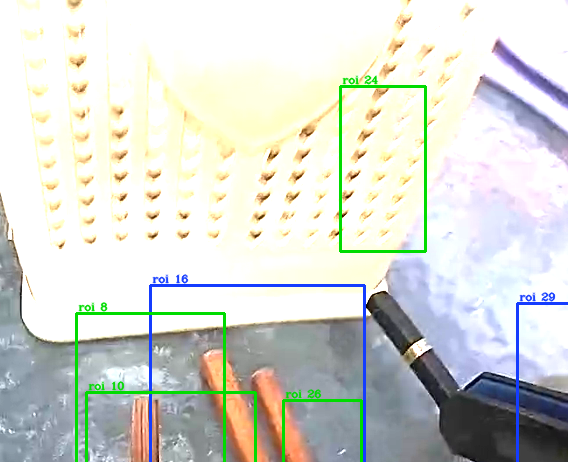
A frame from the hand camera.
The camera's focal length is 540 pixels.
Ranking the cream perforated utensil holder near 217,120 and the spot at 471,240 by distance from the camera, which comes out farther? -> The spot at 471,240
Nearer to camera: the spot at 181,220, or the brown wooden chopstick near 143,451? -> The brown wooden chopstick near 143,451
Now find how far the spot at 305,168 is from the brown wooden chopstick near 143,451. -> 3.4 inches
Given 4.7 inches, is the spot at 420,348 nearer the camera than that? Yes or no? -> No
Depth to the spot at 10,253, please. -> 7.5 inches
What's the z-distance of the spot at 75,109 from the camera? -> 4.5 inches
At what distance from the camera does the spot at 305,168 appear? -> 5.8 inches
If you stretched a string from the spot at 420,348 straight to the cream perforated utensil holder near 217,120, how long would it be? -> 3.3 inches
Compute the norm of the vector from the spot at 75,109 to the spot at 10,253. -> 4.0 inches
